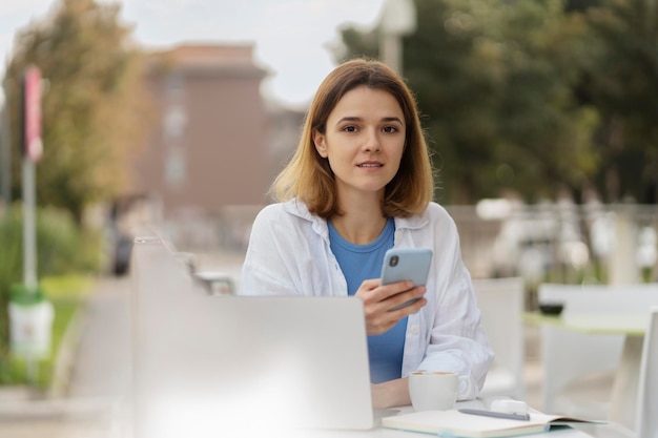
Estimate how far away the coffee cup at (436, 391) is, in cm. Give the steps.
Edges: (408, 391), (459, 391)
Real size ~ 8.7 cm
Apparent size = 459 - 408 = 51 px
Focal length ~ 1560 px
Distance from the camera = focal length * real size / apparent size = 1560 * 8.7 / 51 = 266.1 cm
